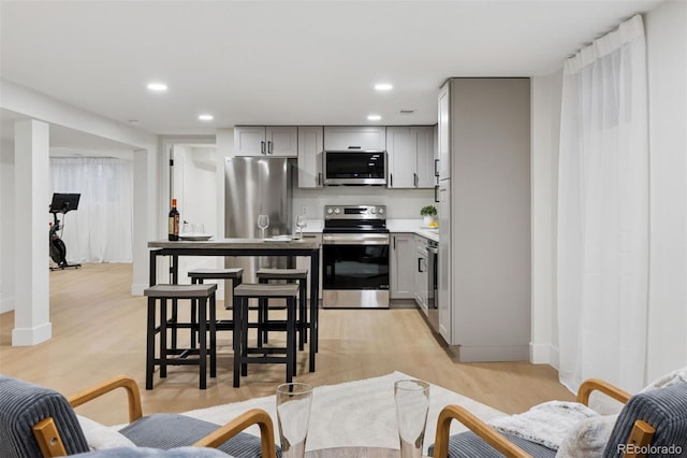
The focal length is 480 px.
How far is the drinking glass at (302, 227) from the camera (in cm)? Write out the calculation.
Endpoints: (302, 215), (300, 238)
True span: about 20.0 cm
Apparent span = sqrt((302 - 300)^2 + (238 - 215)^2) = 23 px
Distance = focal length * true span / apparent span = 480 * 20.0 / 23 = 417.4 cm
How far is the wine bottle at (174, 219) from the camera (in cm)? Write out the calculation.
Endpoints: (174, 198), (173, 240)
True span: about 31.9 cm
Apparent span = sqrt((174 - 173)^2 + (240 - 198)^2) = 42 px
Distance = focal length * true span / apparent span = 480 * 31.9 / 42 = 364.6 cm
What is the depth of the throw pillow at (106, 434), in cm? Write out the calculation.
Endpoints: (80, 425), (136, 446)
True span: about 14.1 cm
Apparent span = sqrt((136 - 80)^2 + (446 - 425)^2) = 60 px
Distance = focal length * true span / apparent span = 480 * 14.1 / 60 = 112.8 cm
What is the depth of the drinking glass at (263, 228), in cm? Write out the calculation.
Endpoints: (263, 214), (263, 238)
True span: about 19.7 cm
Apparent span = 238 - 214 = 24 px
Distance = focal length * true span / apparent span = 480 * 19.7 / 24 = 394.0 cm
